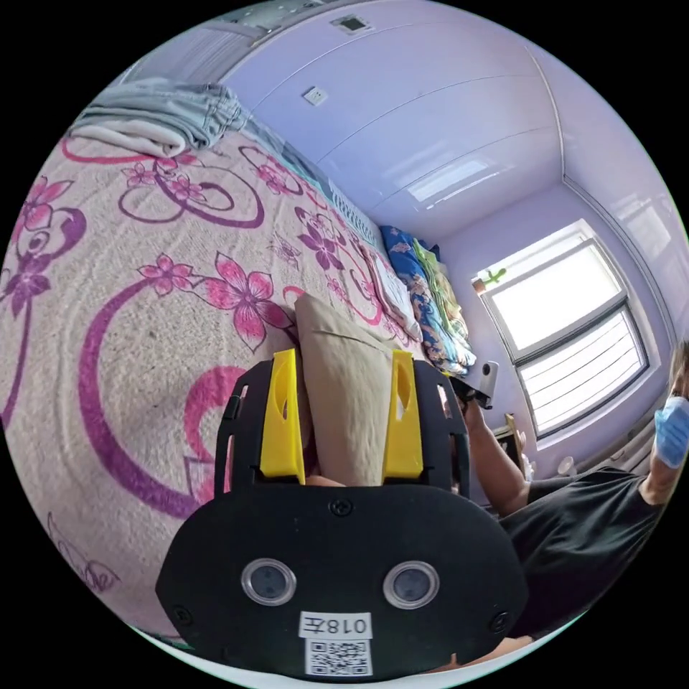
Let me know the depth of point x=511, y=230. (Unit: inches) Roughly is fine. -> Along the camera's viewing axis, point x=511, y=230 is 54 in out.
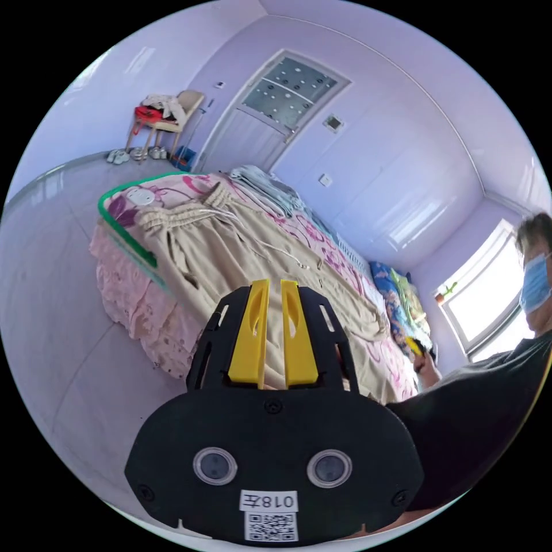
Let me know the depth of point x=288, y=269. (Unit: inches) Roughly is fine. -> Along the camera's viewing axis, point x=288, y=269 is 21 in out.
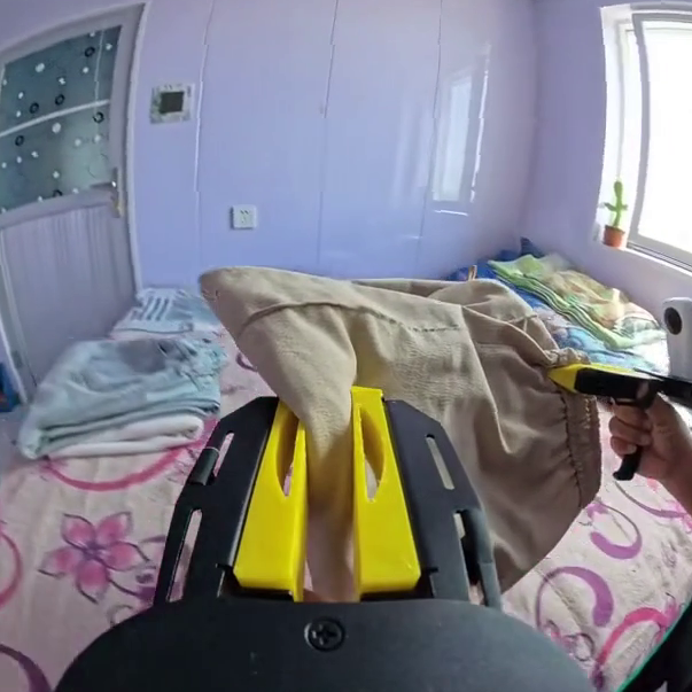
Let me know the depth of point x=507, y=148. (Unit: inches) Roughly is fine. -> Along the camera's viewing axis, point x=507, y=148 is 68 in out.
